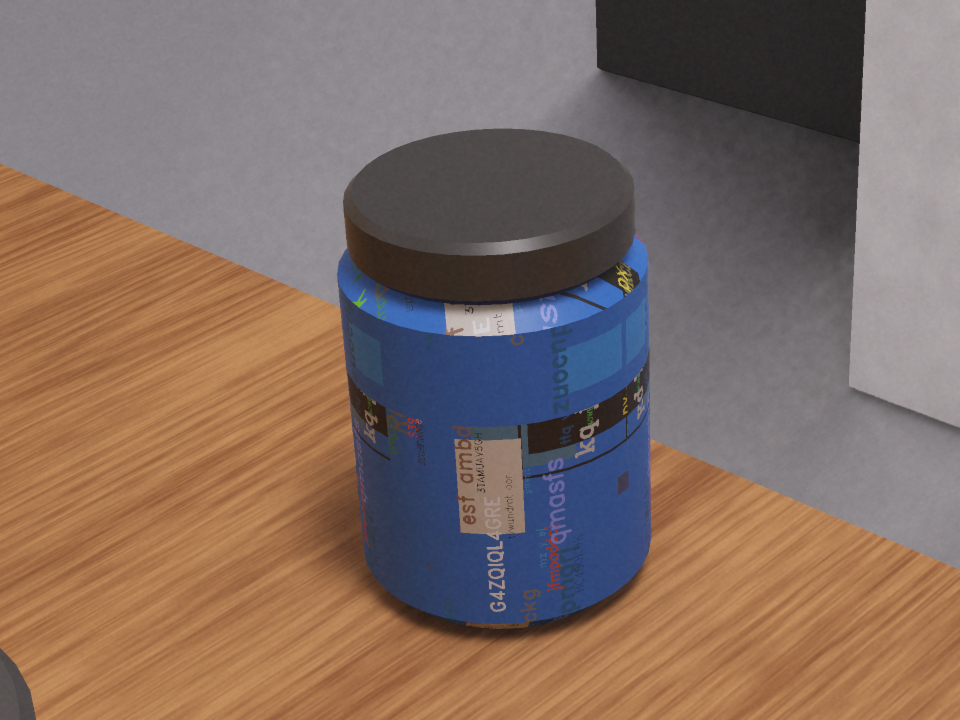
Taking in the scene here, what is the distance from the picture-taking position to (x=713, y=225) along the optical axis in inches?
91.94

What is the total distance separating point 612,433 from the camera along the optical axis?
0.456m

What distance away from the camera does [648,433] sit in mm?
477

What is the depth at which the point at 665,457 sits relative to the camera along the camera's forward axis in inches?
21.24

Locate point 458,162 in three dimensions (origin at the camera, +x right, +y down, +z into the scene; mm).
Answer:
(-5, -46, 463)

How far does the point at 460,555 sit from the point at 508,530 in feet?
0.045

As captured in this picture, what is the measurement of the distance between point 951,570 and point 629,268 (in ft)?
0.379

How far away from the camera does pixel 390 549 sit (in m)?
0.474

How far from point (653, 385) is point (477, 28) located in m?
1.084

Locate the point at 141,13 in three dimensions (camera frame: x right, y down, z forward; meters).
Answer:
(-0.524, -0.537, 3.091)

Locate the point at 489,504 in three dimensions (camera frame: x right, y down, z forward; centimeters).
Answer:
(0.2, 3.3, 45.2)

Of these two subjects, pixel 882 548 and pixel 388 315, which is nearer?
pixel 388 315

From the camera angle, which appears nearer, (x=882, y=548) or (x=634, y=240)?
(x=634, y=240)

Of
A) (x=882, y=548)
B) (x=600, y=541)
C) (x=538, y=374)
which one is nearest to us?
(x=538, y=374)

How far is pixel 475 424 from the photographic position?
44.2 cm

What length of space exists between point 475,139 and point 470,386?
69mm

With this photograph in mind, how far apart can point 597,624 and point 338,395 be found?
13.3 centimetres

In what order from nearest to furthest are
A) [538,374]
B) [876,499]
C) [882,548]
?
[538,374]
[882,548]
[876,499]

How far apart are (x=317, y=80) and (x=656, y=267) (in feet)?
2.489

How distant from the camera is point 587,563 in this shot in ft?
1.532

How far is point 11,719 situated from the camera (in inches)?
10.96

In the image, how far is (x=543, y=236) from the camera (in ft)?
1.401

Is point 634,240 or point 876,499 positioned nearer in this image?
point 634,240
